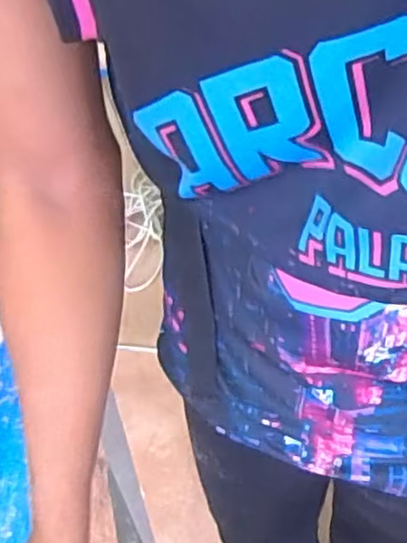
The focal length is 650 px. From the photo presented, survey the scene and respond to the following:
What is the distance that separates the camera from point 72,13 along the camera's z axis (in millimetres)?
302

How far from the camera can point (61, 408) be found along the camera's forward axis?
45.9cm

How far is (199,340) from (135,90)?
253 millimetres

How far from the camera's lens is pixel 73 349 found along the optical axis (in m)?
0.456

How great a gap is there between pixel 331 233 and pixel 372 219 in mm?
28

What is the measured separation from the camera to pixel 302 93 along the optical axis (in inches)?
10.88

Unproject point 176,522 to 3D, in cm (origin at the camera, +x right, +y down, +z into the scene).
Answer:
(-5.9, 52.4, 130.8)

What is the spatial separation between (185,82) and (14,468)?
51.84 inches

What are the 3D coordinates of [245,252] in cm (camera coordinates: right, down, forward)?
(2.7, -1.0, 41.6)

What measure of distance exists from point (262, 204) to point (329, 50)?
127mm

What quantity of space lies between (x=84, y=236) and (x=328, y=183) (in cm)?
18.2

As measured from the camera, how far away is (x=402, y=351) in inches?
16.21

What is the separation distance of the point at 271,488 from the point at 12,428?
1.044 metres

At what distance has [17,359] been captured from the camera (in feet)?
1.523

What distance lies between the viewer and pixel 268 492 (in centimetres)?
62.0

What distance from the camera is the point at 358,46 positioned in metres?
0.254

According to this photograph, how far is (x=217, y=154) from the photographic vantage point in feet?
1.052

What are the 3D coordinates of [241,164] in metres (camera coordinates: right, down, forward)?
(0.019, -0.049, 0.328)
